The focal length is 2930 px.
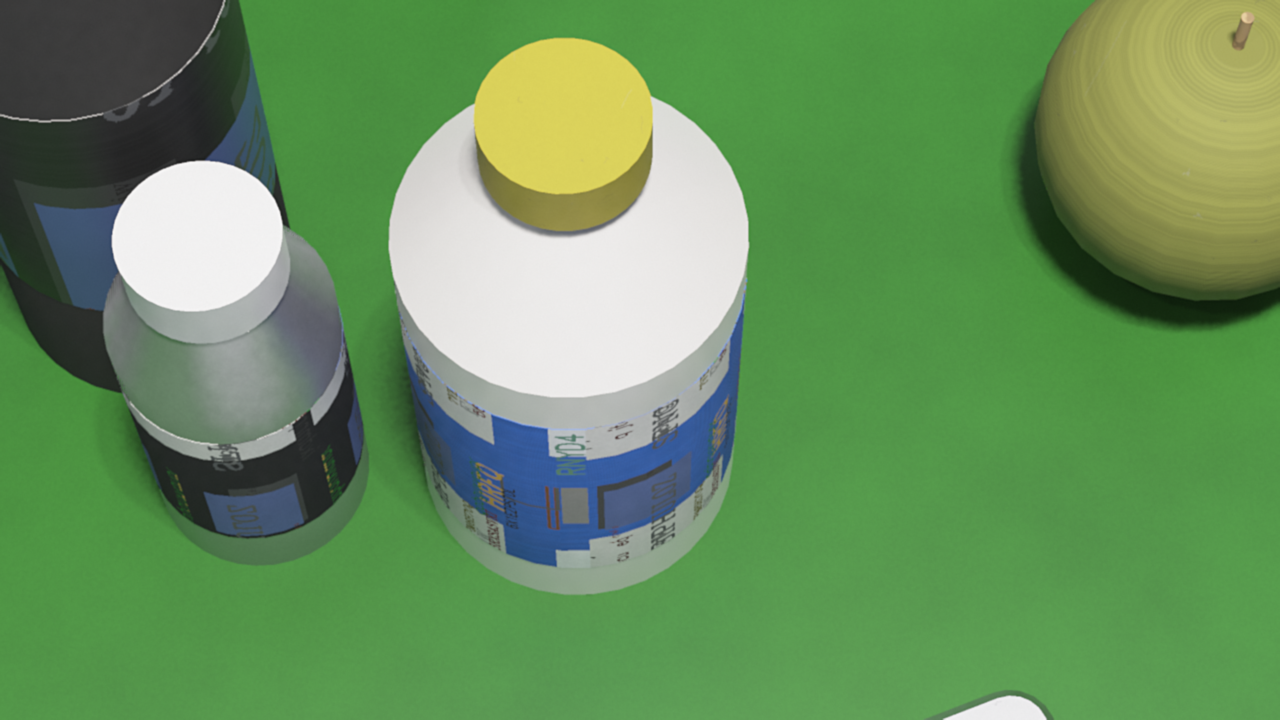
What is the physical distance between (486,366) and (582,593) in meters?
0.099

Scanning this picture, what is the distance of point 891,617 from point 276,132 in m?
0.174

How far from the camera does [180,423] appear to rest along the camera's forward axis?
541mm

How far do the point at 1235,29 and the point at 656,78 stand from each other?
0.443 ft

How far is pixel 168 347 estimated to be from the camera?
0.528 meters

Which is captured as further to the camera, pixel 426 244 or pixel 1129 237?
pixel 1129 237

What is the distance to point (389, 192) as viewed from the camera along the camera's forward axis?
0.641 m

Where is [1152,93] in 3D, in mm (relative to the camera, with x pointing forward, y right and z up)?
(580, 101, 53)

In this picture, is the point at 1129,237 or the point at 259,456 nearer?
the point at 259,456

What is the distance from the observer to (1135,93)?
58.1cm

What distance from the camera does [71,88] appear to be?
507mm

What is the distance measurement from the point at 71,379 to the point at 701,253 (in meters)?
0.171

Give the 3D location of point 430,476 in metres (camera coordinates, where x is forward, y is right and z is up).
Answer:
(0.593, -0.042, -0.024)

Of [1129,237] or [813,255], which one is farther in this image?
[813,255]

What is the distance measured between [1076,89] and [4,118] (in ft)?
0.703

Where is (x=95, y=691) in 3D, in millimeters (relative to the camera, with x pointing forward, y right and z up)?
(591, -110, -67)

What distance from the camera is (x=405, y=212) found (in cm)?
52.4

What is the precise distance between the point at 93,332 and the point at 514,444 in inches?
4.22

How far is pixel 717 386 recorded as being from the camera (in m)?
0.544

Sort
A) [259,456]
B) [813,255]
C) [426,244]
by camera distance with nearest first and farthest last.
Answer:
[426,244], [259,456], [813,255]

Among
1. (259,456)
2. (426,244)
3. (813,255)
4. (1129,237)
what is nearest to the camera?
(426,244)

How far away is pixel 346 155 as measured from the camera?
644 mm

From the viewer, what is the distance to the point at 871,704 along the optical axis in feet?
1.936
